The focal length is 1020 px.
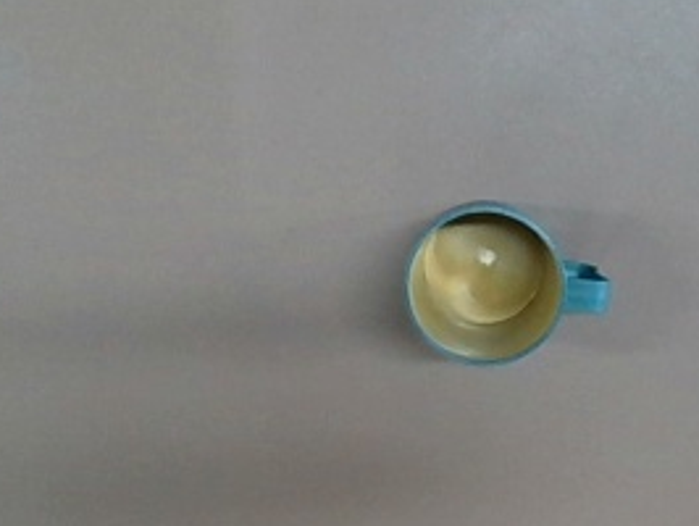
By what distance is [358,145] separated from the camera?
0.608 metres

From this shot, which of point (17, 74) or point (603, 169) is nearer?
point (603, 169)

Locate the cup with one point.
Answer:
[490,287]

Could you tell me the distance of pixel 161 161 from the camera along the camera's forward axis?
2.053 ft

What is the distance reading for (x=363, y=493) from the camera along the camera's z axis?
2.080 ft

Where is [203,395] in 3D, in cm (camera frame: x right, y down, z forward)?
(-8.9, 8.3, 64.0)

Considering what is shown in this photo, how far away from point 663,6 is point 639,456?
0.870 ft

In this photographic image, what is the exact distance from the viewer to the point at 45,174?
2.091ft

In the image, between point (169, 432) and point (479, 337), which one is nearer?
point (479, 337)

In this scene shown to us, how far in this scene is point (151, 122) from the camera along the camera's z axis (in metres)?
0.624

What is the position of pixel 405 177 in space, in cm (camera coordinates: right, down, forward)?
(3.4, -4.9, 60.6)

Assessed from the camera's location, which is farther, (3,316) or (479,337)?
(3,316)

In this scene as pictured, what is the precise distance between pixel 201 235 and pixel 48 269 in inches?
3.82

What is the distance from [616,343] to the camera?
1.968 ft

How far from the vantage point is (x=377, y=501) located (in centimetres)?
63.4

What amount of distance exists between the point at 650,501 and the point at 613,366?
0.295 ft

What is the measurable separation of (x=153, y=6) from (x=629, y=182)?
11.47 inches

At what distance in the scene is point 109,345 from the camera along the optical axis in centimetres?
64.5
